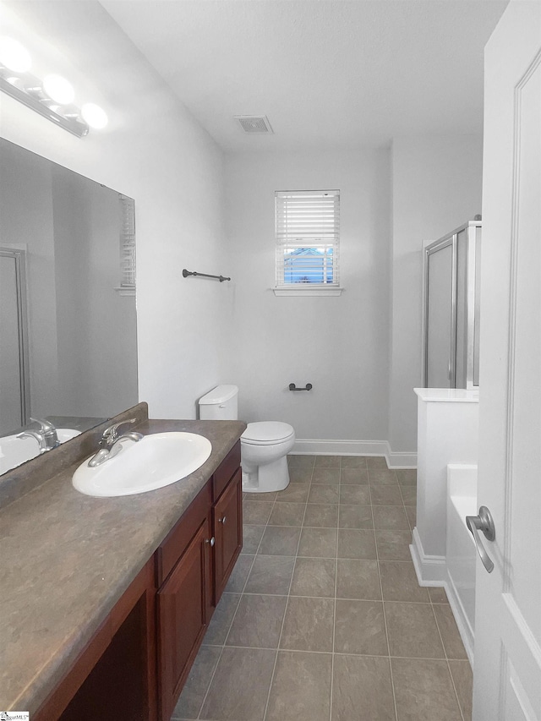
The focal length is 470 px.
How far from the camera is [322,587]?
2238 mm

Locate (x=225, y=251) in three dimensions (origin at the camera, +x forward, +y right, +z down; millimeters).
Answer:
(3986, -386, -931)

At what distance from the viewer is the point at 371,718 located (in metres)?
1.51

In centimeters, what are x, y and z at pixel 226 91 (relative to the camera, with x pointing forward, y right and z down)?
(277, -26, -159)

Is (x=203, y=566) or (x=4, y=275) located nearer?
(x=4, y=275)

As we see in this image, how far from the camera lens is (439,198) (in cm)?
362

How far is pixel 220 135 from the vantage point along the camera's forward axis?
11.5 feet

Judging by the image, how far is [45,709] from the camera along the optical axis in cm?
78

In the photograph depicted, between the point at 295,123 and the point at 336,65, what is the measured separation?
823 millimetres

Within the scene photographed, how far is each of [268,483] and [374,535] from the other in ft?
2.96

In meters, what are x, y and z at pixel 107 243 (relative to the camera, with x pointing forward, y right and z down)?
(1.96, -0.69, -0.49)

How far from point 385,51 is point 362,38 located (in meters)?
0.19

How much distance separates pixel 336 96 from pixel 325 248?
1.29 m

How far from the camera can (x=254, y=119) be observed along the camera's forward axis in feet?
10.5

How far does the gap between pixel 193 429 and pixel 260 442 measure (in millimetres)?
1195

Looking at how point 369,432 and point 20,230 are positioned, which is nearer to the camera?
point 20,230

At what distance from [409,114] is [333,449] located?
8.70 feet

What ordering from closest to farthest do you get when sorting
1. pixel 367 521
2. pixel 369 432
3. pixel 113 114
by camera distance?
pixel 113 114
pixel 367 521
pixel 369 432

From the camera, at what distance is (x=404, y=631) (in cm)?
192

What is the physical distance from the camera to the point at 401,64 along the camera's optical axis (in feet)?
8.21

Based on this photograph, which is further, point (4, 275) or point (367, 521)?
point (367, 521)

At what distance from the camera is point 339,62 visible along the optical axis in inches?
96.9

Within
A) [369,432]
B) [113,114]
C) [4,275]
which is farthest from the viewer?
[369,432]
